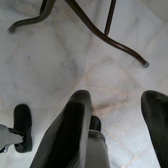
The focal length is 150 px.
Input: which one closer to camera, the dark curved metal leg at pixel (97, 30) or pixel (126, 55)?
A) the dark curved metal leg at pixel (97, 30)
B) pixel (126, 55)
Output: A)
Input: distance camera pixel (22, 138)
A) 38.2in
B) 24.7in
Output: B)
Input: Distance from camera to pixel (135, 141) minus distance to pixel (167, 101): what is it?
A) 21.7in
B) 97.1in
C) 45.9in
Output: A)
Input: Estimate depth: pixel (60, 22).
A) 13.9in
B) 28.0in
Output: B)
